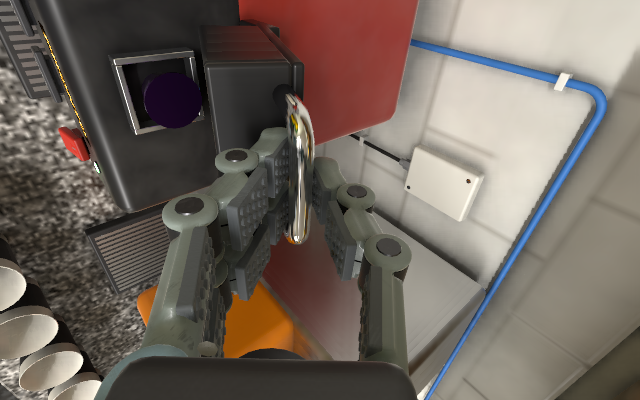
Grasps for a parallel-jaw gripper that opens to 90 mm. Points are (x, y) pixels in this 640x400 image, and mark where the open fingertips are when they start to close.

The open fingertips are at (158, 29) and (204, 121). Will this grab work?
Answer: No

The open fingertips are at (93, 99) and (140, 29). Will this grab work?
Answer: No

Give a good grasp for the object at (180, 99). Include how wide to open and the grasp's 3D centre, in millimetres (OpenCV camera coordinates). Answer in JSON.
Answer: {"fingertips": [[135, 124], [190, 59]], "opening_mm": 59, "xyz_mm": [-109, -75, 227]}

